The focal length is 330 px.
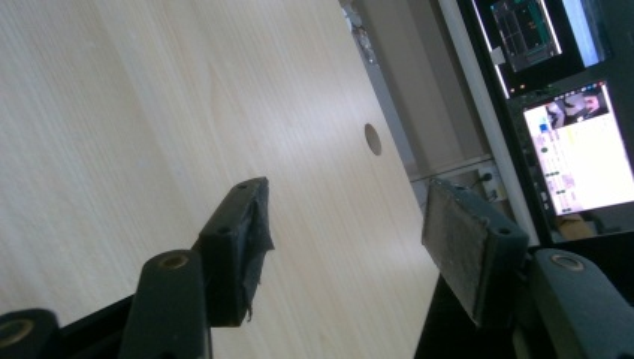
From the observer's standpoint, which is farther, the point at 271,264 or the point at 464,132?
the point at 464,132

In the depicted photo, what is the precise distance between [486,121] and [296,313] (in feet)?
5.149

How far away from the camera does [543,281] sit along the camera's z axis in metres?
0.060

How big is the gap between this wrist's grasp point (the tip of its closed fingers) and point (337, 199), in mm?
247

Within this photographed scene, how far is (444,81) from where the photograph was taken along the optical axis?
1734 millimetres

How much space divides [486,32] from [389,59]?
494 millimetres

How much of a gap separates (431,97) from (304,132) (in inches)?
64.66

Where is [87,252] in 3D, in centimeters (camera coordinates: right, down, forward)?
(-11.0, 3.5, 15.5)

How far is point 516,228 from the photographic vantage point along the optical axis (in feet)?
0.235

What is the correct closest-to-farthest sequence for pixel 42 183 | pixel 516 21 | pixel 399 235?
pixel 42 183 < pixel 399 235 < pixel 516 21

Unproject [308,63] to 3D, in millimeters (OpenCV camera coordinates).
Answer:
(-9, -138, 387)

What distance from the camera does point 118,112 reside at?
0.606 ft

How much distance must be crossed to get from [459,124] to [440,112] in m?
0.124

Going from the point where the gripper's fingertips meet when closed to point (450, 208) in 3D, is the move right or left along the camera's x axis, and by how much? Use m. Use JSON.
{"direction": "right", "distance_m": 0.027}

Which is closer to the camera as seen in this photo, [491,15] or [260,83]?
[260,83]

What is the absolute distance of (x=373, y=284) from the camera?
1.221 ft

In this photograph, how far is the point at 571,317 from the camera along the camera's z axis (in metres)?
0.051

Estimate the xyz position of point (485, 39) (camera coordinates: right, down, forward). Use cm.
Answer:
(78.4, -64.8, 149.9)

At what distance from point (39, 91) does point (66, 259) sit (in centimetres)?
8.2

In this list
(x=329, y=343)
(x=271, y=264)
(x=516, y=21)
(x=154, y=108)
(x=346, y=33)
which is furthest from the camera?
(x=516, y=21)

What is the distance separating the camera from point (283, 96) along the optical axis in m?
0.324

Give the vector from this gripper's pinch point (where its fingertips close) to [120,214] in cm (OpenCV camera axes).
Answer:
(-11.3, 1.2, 5.9)

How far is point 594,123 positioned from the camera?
4.828ft

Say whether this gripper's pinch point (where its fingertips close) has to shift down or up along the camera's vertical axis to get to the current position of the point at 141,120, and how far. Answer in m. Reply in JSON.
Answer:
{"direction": "up", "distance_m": 0.042}

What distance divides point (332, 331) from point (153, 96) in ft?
0.783

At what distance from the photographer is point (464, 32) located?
1.516m

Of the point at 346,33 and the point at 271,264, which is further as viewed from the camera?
the point at 346,33
